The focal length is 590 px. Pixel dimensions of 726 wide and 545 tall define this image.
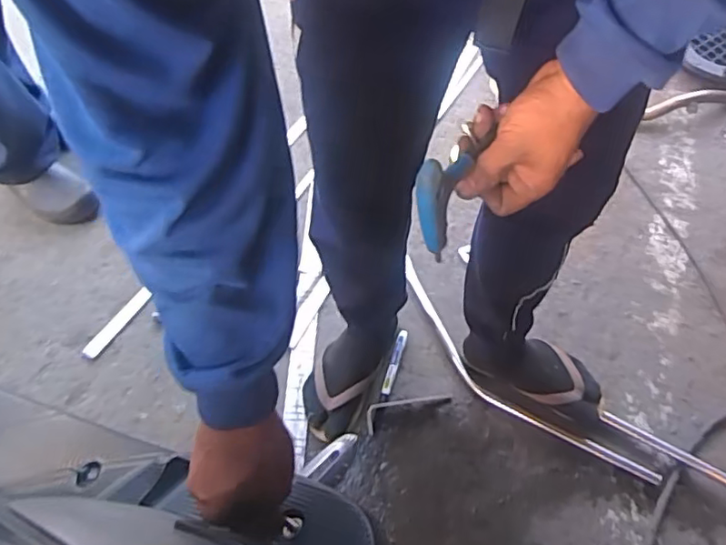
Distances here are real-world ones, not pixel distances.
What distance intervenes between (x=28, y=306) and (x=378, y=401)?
0.637 m

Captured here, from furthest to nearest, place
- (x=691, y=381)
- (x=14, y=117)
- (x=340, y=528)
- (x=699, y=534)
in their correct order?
(x=14, y=117) → (x=691, y=381) → (x=699, y=534) → (x=340, y=528)

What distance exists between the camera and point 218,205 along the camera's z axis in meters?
0.345

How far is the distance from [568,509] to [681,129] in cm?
91.9

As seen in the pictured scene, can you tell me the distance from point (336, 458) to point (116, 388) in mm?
516

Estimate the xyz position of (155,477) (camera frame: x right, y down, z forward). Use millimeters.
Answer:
(-183, 182, 567)

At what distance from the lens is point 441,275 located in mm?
1115

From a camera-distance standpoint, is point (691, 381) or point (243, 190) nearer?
point (243, 190)

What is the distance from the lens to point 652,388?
954 millimetres

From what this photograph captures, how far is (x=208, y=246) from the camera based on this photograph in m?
0.354

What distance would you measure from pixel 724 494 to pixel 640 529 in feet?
0.488

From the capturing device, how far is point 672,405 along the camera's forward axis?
938 mm

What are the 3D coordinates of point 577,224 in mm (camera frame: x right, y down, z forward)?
(259, -59, 678)

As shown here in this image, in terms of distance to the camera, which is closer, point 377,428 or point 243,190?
point 243,190

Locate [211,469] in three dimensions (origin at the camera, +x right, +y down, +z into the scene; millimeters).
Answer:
(-102, 134, 429)

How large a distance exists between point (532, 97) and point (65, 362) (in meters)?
0.928

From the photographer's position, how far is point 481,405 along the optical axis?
3.205 feet

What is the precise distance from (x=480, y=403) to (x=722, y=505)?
384mm

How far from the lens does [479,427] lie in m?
0.953

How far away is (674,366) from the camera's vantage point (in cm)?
97.1

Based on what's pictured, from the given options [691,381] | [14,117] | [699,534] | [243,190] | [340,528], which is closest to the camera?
[243,190]

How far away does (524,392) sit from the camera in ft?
3.047

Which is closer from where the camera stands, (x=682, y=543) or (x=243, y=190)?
(x=243, y=190)
